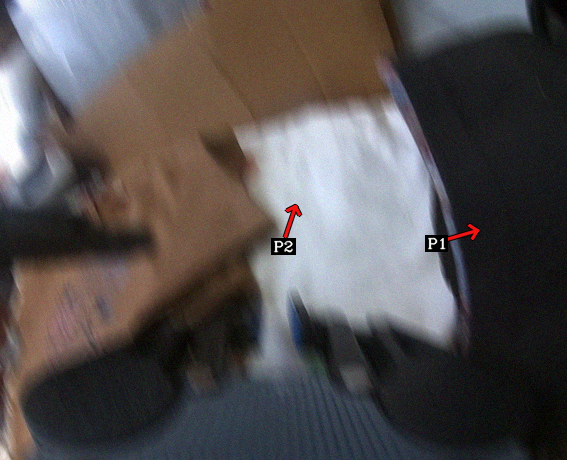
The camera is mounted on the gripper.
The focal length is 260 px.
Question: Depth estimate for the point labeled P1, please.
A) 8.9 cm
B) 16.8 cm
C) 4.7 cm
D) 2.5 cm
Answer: A

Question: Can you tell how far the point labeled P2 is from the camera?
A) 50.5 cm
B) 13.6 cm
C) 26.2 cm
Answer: C

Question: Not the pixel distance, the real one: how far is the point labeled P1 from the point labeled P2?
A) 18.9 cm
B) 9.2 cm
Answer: A

